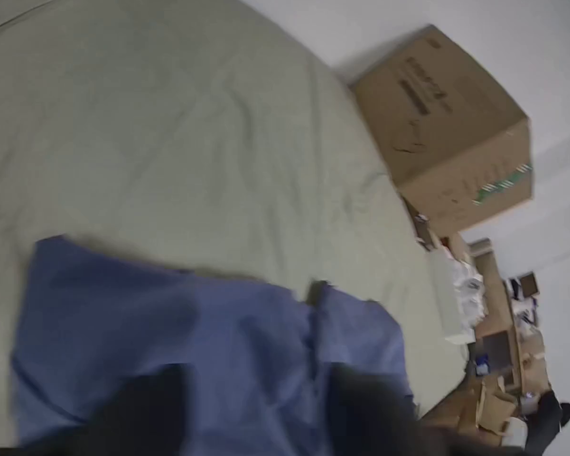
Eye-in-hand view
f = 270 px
<question>distance from camera to point (269, 233), in cm? No need to be exact. Write numbers in words.</question>
<answer>Twenty-eight centimetres.</answer>
<question>How far from the camera would you say point (68, 195) is, in cm? No need to be exact. Write numbers in words.</question>
<answer>Fifteen centimetres.</answer>
<question>Is point (247, 50) nearer to the camera than point (124, 296), or the other way round?</question>
<answer>Point (124, 296).</answer>
<question>Depth ordering question: point (80, 80) in front of point (365, 36) relative to the camera?</question>
<answer>Yes.</answer>
